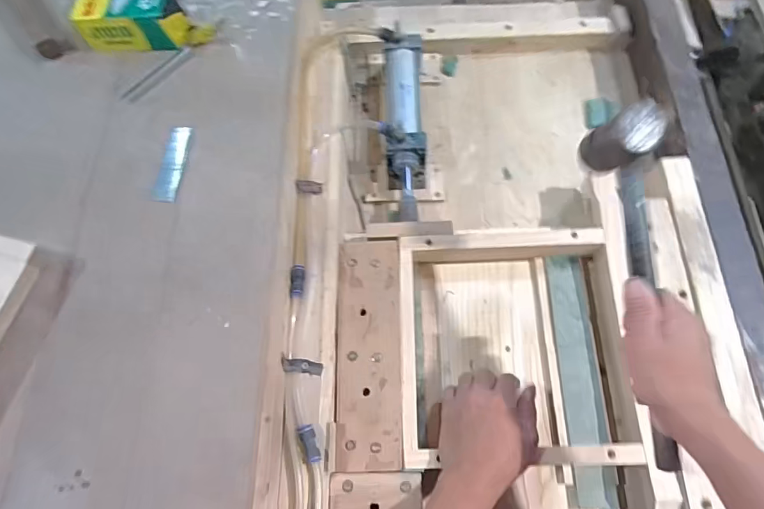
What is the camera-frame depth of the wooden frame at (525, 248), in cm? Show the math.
Edge pixels: (404, 449), (644, 451)
True size across the view: about 30.4 cm
Size in pixels = sqrt((644 - 404)^2 + (451 - 449)^2) = 240 px
Focal length: about 450 px
Distance = focal length * true size / size in pixels = 450 * 30.4 / 240 = 57.0 cm
